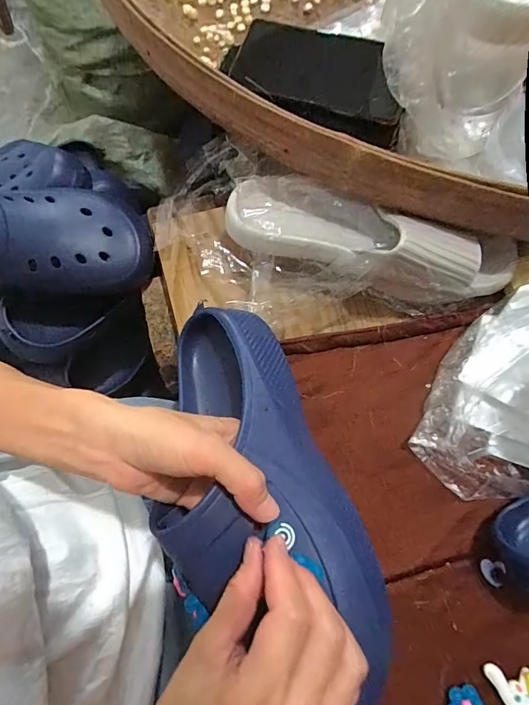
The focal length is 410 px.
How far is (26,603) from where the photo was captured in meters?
0.26

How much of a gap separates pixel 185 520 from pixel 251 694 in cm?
8.8

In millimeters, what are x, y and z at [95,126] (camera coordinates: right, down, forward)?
(-355, -475, 859)

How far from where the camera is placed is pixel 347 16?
0.46m

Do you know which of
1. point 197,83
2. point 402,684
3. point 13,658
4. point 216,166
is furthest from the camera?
point 216,166

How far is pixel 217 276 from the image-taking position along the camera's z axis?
0.39 metres

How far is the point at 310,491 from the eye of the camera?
264mm

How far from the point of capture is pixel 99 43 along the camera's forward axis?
0.98 metres

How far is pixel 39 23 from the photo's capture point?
3.301ft

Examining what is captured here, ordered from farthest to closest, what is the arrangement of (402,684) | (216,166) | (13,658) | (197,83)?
(216,166), (197,83), (402,684), (13,658)

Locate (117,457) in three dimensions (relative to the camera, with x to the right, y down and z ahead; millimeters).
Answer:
(-85, 61, 236)

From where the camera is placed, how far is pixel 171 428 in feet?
0.75

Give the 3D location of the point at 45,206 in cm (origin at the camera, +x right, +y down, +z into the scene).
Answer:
(-21.2, -14.1, 39.6)

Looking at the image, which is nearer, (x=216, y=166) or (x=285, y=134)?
(x=285, y=134)

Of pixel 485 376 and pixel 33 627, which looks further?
pixel 485 376

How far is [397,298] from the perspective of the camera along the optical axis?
1.299 ft

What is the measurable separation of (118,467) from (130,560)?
0.610 feet

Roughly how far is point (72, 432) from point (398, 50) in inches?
14.62

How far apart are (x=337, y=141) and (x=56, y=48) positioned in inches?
42.23

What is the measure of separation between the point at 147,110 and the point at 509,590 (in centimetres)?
128.7

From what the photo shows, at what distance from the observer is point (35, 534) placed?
0.33m

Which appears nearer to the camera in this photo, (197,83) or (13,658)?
(13,658)

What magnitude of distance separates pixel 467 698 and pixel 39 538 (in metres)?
0.35
